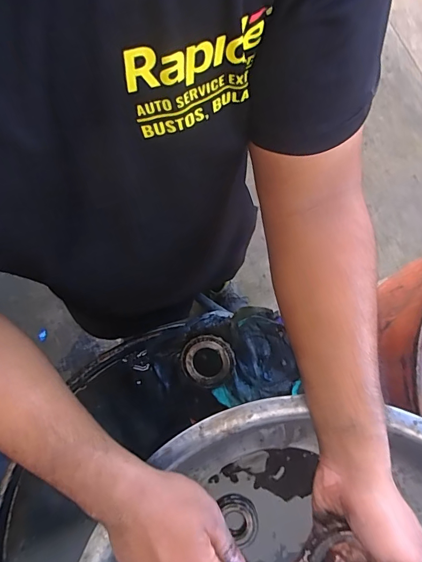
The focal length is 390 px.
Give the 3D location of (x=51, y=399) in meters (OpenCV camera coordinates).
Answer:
(-0.136, 0.101, 0.333)

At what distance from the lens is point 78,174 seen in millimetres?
241

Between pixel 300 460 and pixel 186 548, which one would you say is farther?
pixel 300 460

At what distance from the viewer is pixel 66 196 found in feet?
0.834

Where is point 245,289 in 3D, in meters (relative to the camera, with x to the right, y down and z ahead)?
(0.129, 0.031, 1.455)

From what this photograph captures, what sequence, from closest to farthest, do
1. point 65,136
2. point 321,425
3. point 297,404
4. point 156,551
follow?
point 65,136 → point 156,551 → point 321,425 → point 297,404

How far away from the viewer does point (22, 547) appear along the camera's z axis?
1.646 ft

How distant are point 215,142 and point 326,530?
358mm

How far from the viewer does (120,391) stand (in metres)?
0.565

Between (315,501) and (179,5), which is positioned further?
(315,501)

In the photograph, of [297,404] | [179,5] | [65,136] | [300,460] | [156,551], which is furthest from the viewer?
[300,460]

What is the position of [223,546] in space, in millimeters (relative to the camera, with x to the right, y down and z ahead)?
(11, 224, 329)

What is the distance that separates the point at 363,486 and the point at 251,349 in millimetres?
226

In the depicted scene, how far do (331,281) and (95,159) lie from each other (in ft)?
0.679

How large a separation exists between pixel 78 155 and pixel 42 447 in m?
0.232

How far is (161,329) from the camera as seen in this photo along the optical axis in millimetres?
533

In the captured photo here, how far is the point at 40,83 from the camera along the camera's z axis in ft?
0.617

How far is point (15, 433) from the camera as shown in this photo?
0.315 m

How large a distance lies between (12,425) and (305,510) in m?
0.490

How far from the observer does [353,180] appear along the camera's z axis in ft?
1.062

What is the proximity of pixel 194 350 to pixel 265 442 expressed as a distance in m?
0.150

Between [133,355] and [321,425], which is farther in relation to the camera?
[133,355]

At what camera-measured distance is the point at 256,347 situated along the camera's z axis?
0.521 meters
